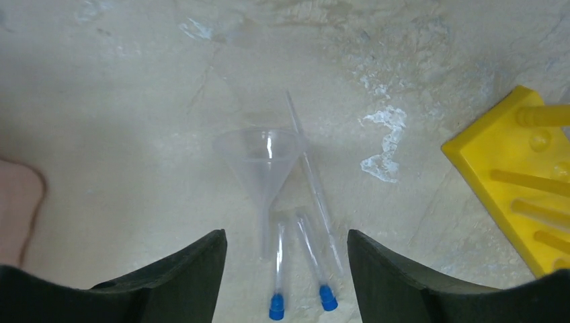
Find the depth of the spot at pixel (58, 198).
224 mm
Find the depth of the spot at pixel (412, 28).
220 mm
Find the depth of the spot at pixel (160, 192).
228 mm
